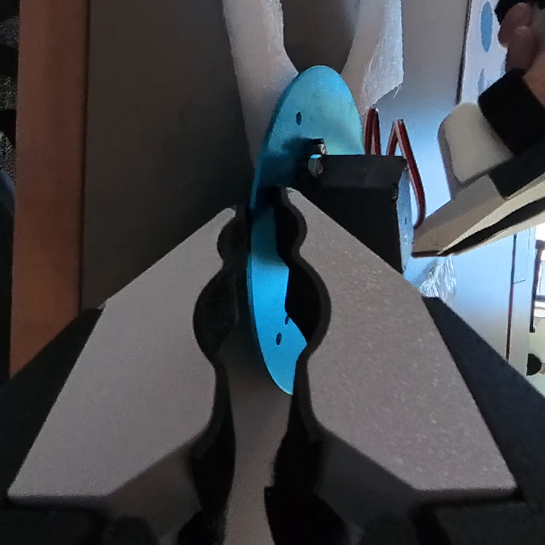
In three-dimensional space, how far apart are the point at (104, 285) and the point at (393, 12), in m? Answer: 0.173 m.
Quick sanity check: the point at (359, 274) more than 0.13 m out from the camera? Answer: No.
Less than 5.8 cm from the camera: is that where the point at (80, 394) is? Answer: No.
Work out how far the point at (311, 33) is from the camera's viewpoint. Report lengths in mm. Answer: 195 mm.
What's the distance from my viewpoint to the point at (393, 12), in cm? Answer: 21.5 cm.
